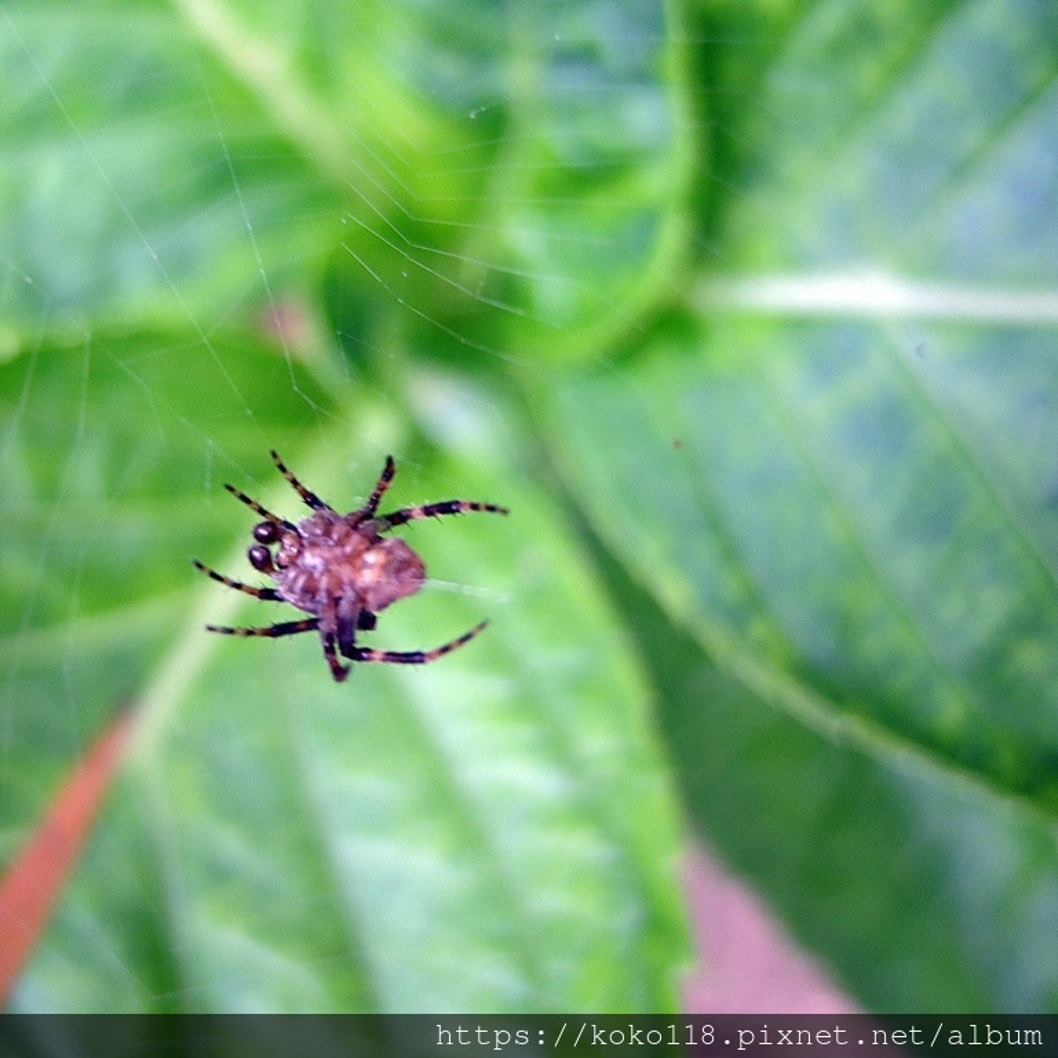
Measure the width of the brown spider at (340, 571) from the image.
1.1 centimetres

